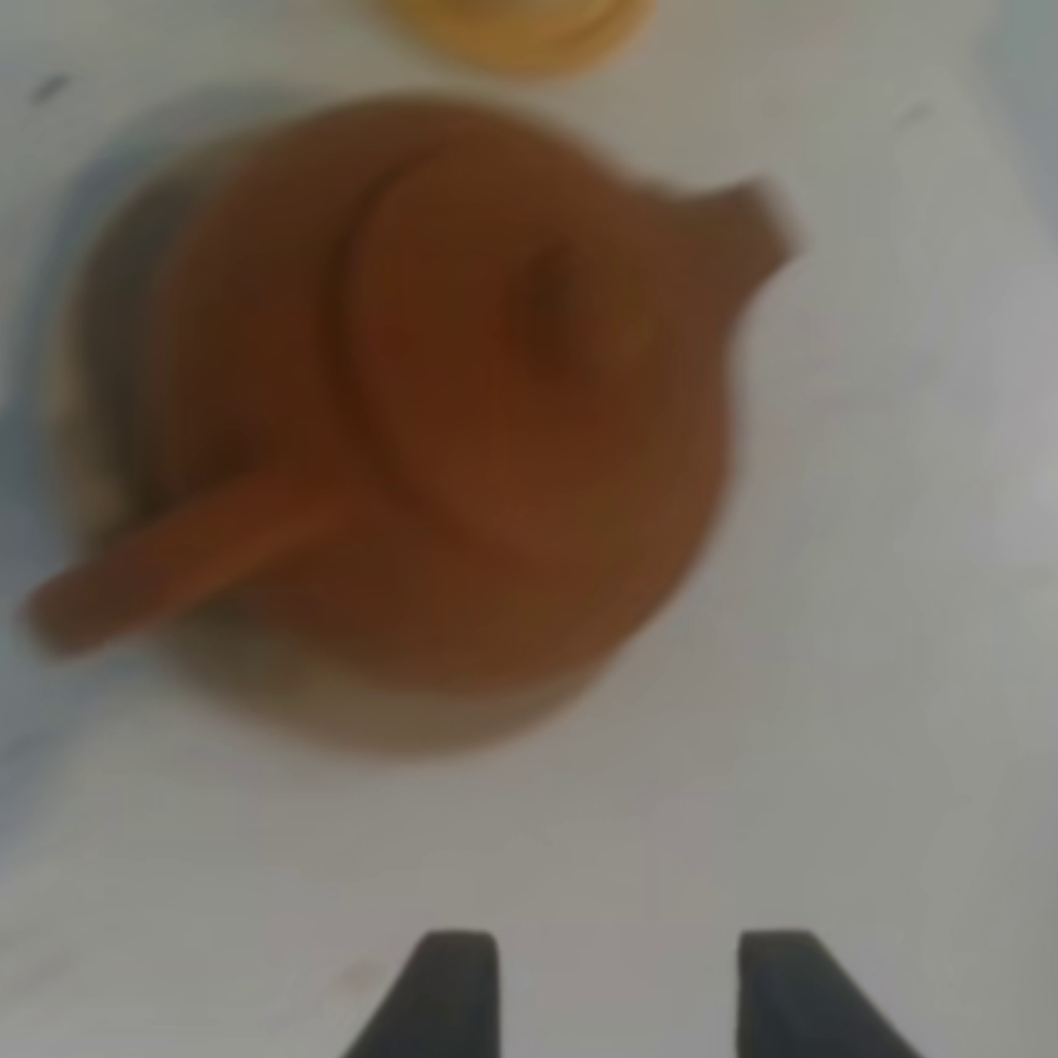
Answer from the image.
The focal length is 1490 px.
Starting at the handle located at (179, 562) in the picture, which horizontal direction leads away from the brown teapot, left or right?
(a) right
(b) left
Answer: b
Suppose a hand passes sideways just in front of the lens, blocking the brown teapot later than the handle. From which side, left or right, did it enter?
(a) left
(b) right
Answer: a
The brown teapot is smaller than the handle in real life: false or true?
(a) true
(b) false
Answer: b
